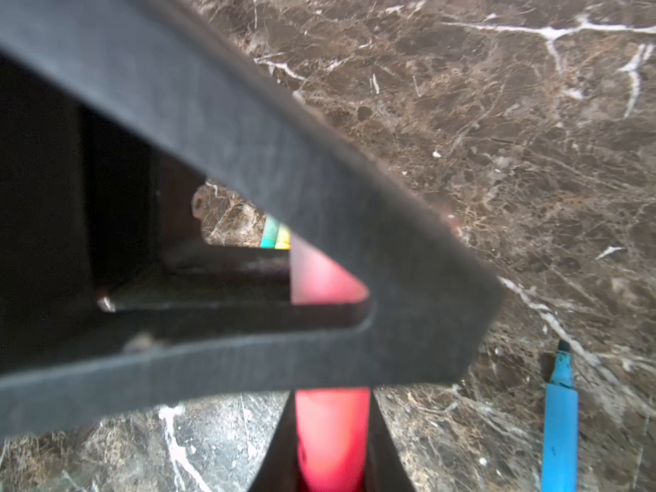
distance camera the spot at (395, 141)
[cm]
Approximately 25.8 cm.

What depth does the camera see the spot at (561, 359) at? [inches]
It's 6.6 in away.

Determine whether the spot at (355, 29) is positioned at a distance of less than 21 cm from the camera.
No

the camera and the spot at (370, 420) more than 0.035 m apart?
Yes

